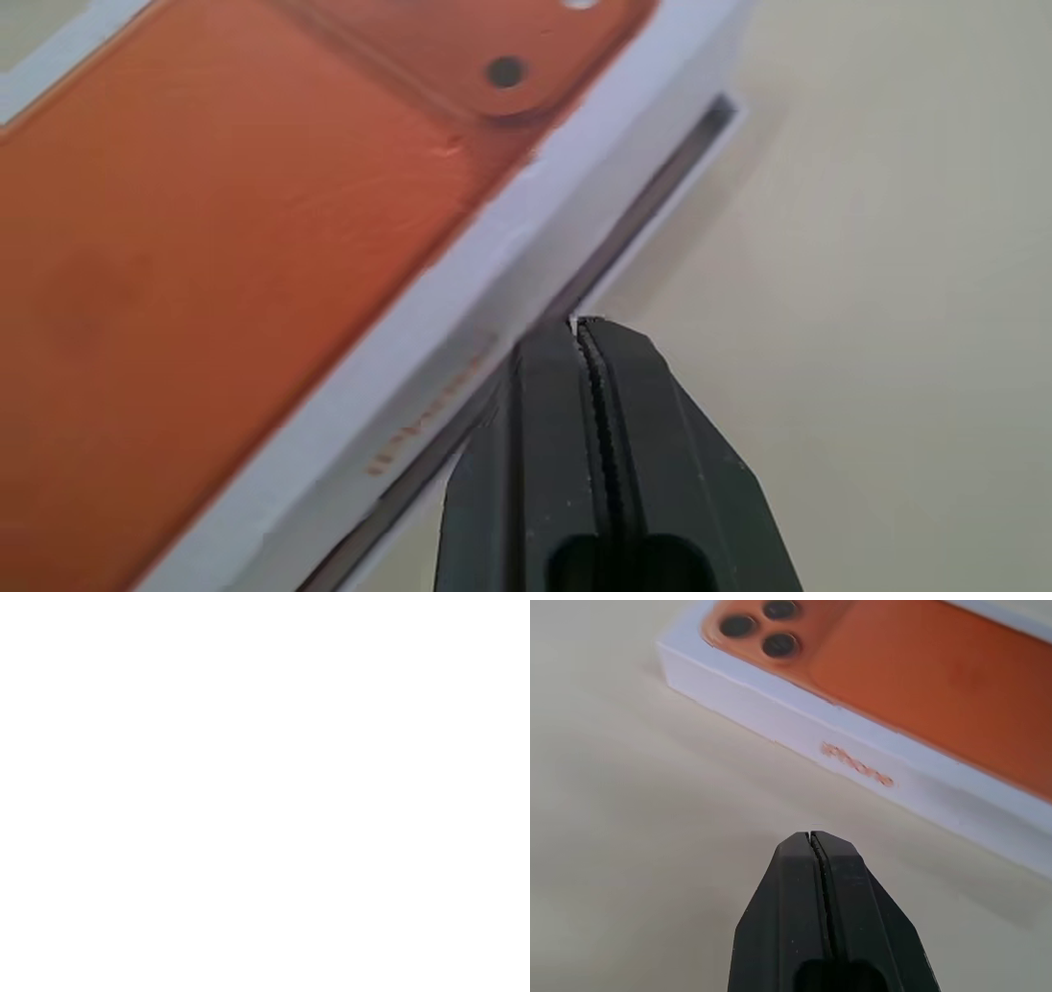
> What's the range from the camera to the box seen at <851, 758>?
about 12.9 cm
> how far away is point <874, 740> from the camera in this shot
about 12.1 cm
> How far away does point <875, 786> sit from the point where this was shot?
about 13.3 cm
